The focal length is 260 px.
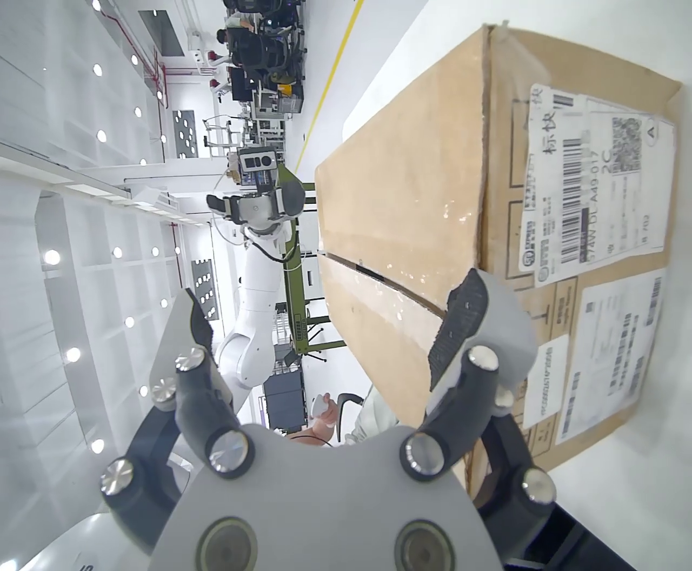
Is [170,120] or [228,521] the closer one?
[228,521]

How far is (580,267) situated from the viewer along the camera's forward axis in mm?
114

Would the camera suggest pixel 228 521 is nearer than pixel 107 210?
Yes

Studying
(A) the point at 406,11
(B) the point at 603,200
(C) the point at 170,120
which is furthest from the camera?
(C) the point at 170,120

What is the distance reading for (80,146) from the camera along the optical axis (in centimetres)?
394.9

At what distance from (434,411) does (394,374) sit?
0.439 ft

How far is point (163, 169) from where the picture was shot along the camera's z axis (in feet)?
17.046

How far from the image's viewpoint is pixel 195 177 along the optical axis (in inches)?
212.52

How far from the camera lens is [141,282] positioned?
18.270ft

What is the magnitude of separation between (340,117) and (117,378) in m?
5.734

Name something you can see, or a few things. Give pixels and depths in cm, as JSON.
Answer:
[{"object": "box", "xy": [405, 161], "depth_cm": 14.2}, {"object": "tape", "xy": [448, 211], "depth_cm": 11.6}]

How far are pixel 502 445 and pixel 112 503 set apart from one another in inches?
3.89

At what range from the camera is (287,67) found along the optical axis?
3325 mm

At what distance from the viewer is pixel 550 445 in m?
0.138

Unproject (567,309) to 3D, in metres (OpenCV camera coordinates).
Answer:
(0.113, 0.017, 0.118)

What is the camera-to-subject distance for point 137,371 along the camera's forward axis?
507.9 cm

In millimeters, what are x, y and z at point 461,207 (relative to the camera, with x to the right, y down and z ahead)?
(54, -29, 108)

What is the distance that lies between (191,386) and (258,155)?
0.447m
